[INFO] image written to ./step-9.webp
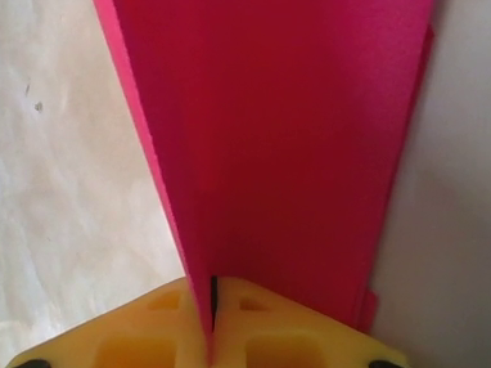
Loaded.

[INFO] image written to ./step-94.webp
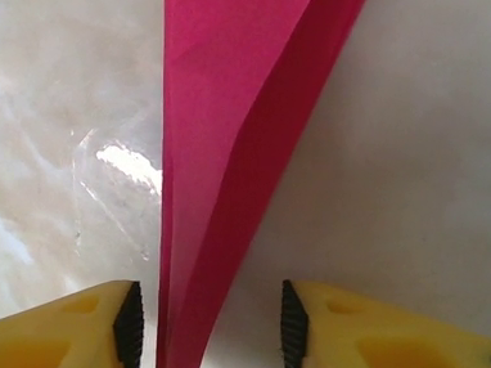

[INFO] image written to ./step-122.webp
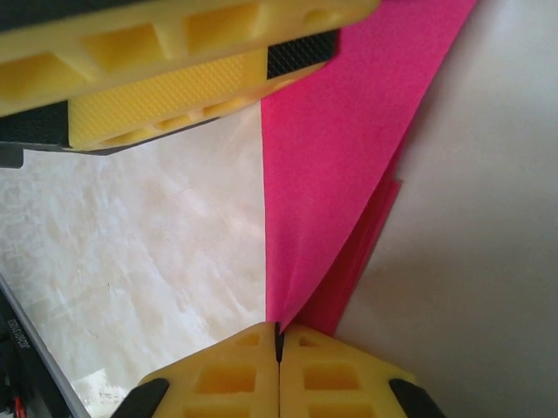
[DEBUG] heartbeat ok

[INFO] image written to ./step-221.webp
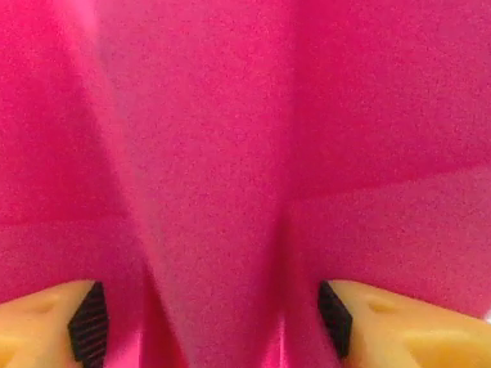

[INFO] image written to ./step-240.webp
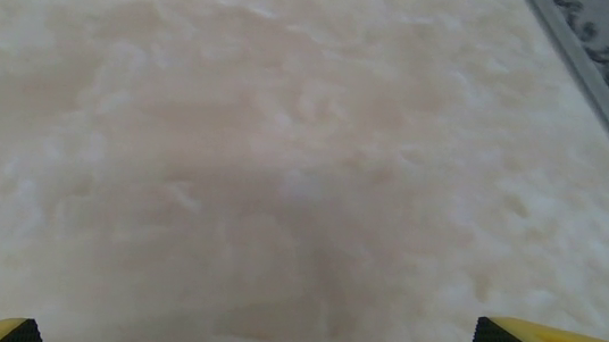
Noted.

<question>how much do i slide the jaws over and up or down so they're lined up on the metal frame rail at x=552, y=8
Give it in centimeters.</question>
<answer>21 right and 4 up</answer>
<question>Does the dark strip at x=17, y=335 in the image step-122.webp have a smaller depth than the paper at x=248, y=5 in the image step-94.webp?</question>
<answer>No</answer>
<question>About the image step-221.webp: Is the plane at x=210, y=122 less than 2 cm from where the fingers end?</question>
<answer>No</answer>
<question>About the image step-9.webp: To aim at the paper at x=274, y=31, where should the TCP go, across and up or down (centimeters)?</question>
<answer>1 right and 5 up</answer>
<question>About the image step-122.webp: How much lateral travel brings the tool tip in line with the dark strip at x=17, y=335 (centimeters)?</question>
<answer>22 left</answer>
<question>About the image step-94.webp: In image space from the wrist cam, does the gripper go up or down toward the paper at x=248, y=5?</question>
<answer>up</answer>
